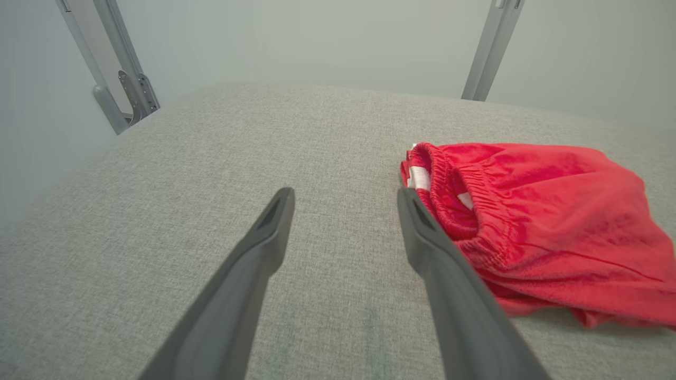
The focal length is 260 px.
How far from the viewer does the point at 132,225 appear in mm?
192

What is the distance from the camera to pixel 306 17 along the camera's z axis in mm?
621

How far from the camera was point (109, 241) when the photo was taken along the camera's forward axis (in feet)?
0.596

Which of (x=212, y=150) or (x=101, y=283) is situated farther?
(x=212, y=150)

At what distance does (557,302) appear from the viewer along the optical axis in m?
0.129

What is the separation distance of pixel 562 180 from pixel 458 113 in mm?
204

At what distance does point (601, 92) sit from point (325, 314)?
0.873 m

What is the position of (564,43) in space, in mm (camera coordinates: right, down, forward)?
(521, -315, 574)

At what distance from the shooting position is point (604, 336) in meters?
0.140

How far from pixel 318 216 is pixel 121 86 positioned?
0.944m

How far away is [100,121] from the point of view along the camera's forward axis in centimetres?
70.4

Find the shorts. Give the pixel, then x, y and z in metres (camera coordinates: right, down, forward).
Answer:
(550, 227), at (0.104, 0.024, 0.125)

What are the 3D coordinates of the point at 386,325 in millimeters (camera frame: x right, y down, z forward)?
(27, 84, 146)

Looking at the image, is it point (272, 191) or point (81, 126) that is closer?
point (272, 191)

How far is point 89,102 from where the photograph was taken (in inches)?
26.26

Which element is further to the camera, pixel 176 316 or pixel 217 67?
pixel 217 67

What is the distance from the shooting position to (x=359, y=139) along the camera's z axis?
0.917ft

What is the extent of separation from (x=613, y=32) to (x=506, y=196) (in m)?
0.719
